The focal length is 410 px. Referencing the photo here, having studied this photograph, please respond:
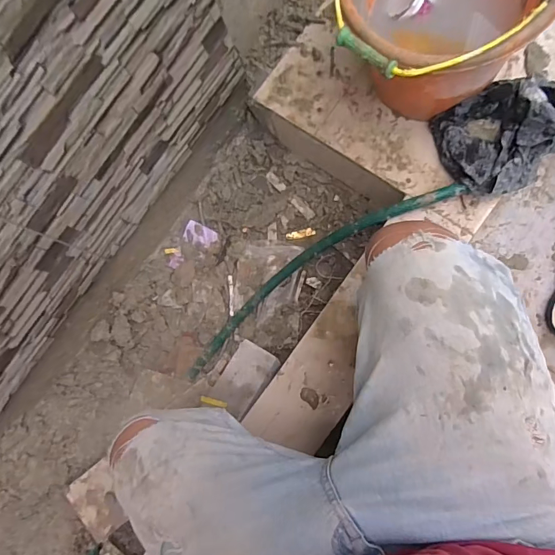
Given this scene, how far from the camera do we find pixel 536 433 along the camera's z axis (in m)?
0.331

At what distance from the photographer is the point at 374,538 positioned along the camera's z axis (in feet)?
1.136

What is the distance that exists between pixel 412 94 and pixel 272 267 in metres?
0.392

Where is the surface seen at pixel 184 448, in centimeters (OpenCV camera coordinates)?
(-10.8, 20.3, 47.1)

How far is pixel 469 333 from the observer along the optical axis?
361mm

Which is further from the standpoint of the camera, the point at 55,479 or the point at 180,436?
the point at 55,479

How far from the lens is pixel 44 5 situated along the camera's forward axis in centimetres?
44.2

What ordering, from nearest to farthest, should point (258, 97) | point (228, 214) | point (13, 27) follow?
point (13, 27) → point (258, 97) → point (228, 214)

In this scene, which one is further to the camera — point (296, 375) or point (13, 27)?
point (296, 375)

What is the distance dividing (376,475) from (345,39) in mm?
467

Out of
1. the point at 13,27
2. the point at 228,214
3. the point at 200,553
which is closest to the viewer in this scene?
the point at 200,553

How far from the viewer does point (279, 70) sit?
71.6 centimetres

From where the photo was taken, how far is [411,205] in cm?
60.4

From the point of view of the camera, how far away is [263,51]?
731 mm

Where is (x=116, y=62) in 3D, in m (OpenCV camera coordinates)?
(-0.191, -0.255, 0.536)

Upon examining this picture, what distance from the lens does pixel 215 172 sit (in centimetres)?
83.3

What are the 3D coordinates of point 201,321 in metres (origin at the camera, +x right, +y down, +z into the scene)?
(-0.146, 0.089, 0.808)

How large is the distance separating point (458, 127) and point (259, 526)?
0.589 m

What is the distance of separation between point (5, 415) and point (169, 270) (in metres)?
0.388

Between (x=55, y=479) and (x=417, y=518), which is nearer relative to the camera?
(x=417, y=518)

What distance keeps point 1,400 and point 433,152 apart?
0.806 meters

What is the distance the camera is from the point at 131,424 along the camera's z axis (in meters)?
0.509
